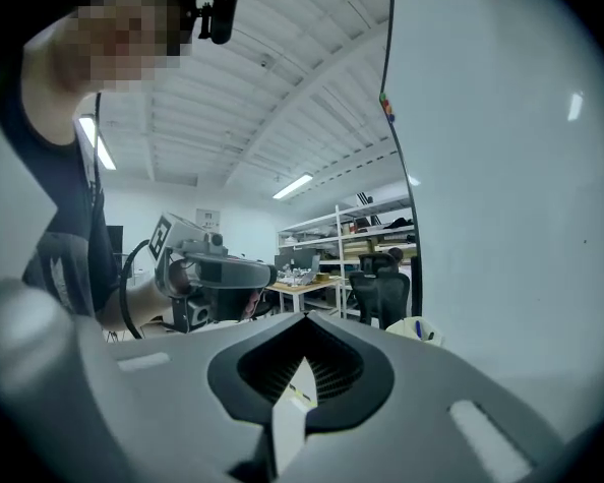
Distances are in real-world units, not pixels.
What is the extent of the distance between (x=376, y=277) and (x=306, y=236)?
3.18m

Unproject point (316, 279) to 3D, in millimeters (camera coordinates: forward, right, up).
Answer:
(2319, 225, -578)

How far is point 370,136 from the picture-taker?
6.411 ft

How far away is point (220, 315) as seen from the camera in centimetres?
17.8

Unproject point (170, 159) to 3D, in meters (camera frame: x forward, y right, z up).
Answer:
(2.026, -2.302, 1.429)

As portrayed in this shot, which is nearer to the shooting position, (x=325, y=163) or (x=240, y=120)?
(x=240, y=120)

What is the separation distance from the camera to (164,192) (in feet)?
7.78

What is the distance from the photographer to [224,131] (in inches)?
68.71

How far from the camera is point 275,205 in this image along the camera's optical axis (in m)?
3.91

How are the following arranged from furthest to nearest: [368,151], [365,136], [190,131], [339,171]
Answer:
[339,171] → [368,151] → [365,136] → [190,131]

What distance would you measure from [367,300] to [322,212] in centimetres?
319.3

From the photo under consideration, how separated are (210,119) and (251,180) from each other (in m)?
1.73

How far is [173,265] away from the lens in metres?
0.15

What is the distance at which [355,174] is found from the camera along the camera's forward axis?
289.8 centimetres

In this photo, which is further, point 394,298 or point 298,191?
point 298,191

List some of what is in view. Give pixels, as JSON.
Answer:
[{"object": "holder", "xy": [416, 331]}]

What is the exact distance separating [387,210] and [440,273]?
96.72 inches

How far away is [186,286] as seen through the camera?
156 mm
